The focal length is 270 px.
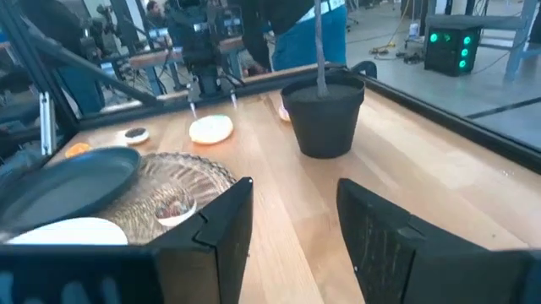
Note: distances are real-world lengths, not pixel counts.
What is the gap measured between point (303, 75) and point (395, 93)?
294mm

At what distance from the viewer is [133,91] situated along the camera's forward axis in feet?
2.328

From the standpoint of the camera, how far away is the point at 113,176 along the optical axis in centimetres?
44.0

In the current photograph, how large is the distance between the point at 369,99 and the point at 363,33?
15.531 feet

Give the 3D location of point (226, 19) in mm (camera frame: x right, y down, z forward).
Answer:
(-88, -262, 542)

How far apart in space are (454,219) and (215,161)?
0.340 meters

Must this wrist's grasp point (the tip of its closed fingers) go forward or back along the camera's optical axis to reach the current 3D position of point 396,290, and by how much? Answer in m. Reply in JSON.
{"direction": "back", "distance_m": 0.042}

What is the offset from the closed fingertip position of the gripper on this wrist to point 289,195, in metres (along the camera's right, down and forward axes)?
(0.014, 0.040, 0.249)

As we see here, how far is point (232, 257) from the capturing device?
7.4 centimetres

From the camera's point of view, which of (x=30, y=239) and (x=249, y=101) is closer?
(x=30, y=239)

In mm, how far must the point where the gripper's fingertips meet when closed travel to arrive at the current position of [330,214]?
223

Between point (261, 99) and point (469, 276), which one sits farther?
point (261, 99)

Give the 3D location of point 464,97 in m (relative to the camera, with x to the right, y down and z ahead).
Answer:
(2.016, -0.553, 2.824)

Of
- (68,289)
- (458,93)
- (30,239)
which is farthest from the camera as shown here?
(458,93)

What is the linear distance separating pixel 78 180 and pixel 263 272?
36.7cm

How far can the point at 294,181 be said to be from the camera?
0.383 metres

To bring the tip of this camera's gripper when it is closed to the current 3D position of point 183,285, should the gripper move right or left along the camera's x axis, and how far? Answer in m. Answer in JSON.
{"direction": "left", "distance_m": 0.024}

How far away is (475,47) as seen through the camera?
10.567 ft

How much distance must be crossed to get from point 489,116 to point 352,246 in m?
3.002

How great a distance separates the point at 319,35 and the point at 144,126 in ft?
1.592

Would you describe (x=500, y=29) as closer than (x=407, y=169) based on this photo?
No

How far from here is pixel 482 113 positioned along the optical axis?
246.7 centimetres

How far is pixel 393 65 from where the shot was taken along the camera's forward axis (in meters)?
3.992

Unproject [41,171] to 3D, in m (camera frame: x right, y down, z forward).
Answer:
(-0.377, 0.033, 0.448)

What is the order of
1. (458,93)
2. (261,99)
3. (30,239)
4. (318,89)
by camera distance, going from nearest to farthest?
1. (30,239)
2. (318,89)
3. (261,99)
4. (458,93)

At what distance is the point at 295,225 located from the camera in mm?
309

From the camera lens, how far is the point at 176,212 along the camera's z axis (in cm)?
31.7
